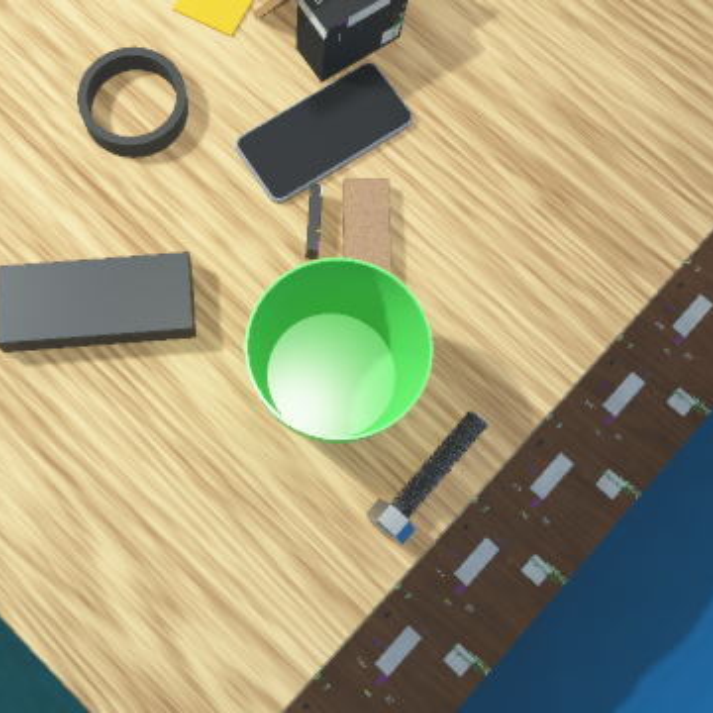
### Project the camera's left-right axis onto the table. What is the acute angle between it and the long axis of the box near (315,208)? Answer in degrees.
87

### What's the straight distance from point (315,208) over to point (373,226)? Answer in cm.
4.9

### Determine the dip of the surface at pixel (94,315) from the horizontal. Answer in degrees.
0

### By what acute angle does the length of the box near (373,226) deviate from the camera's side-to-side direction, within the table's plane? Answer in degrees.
89

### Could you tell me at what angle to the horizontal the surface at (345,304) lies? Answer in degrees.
78

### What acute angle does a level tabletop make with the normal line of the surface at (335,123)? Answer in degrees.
90

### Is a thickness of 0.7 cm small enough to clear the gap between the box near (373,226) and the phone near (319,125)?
Yes.

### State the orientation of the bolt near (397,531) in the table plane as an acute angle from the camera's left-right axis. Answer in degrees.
49

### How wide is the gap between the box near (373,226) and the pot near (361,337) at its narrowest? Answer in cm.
2.0

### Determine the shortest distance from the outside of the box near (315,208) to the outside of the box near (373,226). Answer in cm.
1.7

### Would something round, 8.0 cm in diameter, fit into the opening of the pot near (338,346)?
Yes.

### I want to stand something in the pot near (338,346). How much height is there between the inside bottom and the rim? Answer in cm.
9.1

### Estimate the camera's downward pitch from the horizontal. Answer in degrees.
75

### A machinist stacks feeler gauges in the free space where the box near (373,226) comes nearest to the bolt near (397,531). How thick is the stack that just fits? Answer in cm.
12.0

